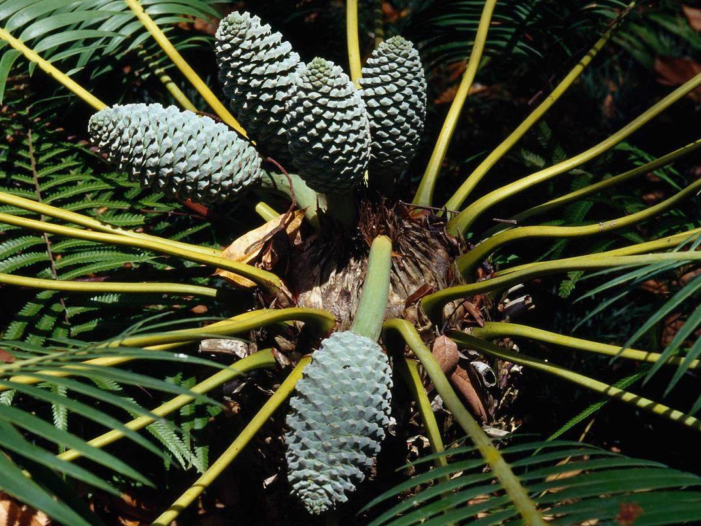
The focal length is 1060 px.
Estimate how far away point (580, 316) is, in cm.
159.9
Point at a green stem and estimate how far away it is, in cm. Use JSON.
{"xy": [181, 399], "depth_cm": 113.9}
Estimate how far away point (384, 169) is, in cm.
128.2
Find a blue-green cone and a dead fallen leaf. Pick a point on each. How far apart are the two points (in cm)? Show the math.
Blue-green cone: pixel (176, 152), depth ≈ 121.1 cm
Dead fallen leaf: pixel (256, 251), depth ≈ 129.5 cm
Offset across the image ≈ 14.0 cm
Depth offset = 129.5 - 121.1 = 8.4 cm
Distance = √(offset across the image² + depth offset²) = √(14.0² + 8.4²) = 16.3 cm
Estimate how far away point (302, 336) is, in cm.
121.6
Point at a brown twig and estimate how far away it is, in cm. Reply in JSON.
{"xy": [42, 216], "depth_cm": 148.6}
